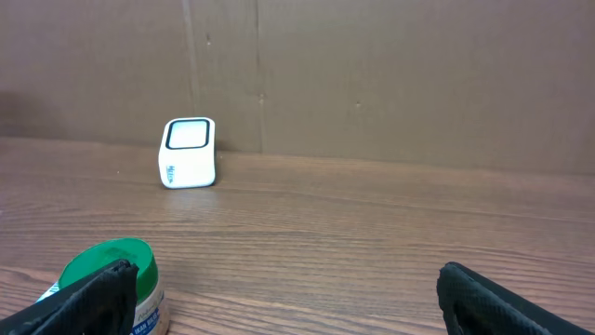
the jar at (131, 249) offset from gripper (L/R) - Left by 14.0cm
fingertip approach offset of the jar at (131, 249) - 13.0cm
